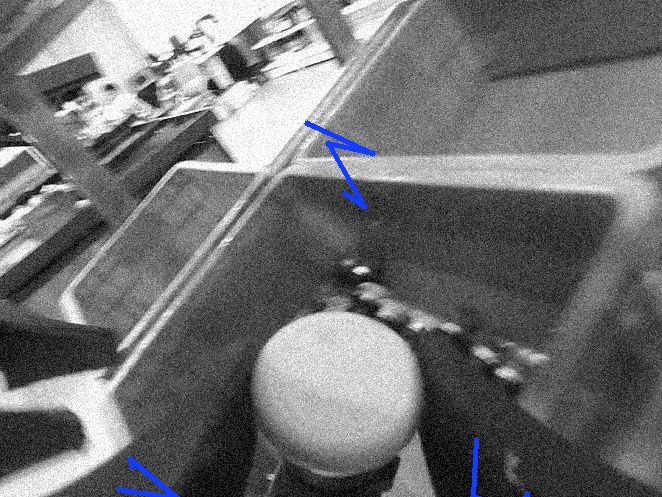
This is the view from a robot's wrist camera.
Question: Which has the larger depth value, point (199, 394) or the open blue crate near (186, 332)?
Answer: the open blue crate near (186, 332)

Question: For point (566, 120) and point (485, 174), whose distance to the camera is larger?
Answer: point (566, 120)

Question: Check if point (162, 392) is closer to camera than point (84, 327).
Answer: no

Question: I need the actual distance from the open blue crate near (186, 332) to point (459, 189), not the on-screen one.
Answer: 14.0 inches

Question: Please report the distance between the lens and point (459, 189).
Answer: 13.9 inches

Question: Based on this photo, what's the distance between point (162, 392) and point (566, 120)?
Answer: 21.1 inches

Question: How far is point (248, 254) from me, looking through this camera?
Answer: 23.3 inches

